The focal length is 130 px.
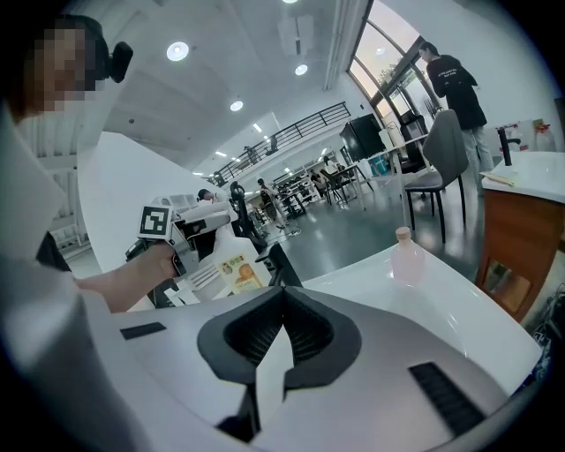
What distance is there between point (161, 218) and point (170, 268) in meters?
0.10

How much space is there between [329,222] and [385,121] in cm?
461.1

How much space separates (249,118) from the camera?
5.50m

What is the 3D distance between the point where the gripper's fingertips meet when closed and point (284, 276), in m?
0.22

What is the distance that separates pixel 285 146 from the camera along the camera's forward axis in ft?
18.38

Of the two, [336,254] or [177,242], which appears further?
[336,254]

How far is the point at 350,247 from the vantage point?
1329mm

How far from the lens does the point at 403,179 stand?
35.83 inches

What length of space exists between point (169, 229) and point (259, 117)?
7555 millimetres

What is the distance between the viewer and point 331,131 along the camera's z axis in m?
5.06

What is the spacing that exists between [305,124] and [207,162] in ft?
18.05

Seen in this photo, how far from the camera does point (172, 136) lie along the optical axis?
4.35 meters

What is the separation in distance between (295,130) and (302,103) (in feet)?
4.64

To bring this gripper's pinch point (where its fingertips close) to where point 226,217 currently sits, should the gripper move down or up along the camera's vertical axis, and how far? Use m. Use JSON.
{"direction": "up", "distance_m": 0.061}

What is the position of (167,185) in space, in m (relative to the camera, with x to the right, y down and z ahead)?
(-2.544, -0.772, 2.305)

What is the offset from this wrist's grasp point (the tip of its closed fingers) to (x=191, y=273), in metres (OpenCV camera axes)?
(-0.180, 0.052, 0.119)

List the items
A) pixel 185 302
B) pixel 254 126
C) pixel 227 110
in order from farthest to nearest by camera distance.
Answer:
pixel 254 126
pixel 227 110
pixel 185 302

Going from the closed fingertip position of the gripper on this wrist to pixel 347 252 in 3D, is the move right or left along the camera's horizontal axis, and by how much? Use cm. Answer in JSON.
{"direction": "right", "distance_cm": 66.0}

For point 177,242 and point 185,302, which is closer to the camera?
point 177,242

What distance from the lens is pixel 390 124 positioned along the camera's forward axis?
3207mm

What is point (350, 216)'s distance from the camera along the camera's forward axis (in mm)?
2130

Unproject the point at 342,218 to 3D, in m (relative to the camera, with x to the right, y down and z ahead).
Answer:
(1.031, -0.049, 2.256)

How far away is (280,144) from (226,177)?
10.808 ft

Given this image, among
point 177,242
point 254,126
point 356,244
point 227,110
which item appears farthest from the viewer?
point 254,126

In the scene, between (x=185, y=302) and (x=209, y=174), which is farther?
(x=209, y=174)

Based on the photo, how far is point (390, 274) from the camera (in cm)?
25.3

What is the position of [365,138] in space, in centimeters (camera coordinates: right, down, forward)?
(93.9, -96.5, 125.9)
